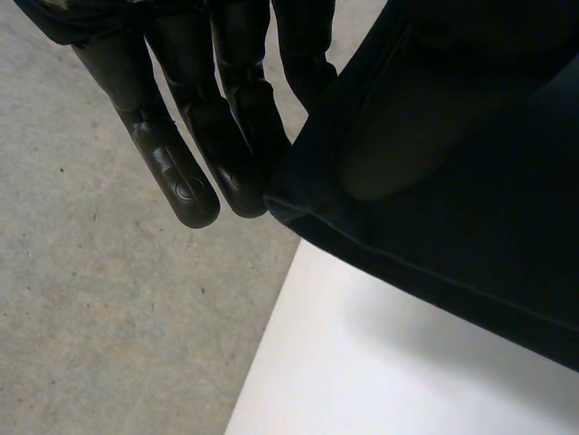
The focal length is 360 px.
### i need the depth for the grey floor at <109, 317>
[m] Number only.
0.432

### what depth is the spot at pixel <96, 279> at
[m] Number only.
0.431

### From this vantage point, how far off is the spot at pixel <0, 304>? [m] Number only.
0.400

### Work out how far the spot at pixel <277, 303> is from the camera's viewpoint. [m] Number only.
0.490

### Depth reading at the spot at pixel <68, 378>? [m] Number only.
0.415

### Judging from the image, how far is the spot at pixel <7, 174> from the grey floor at <109, 317>? [m] Number only.
0.204

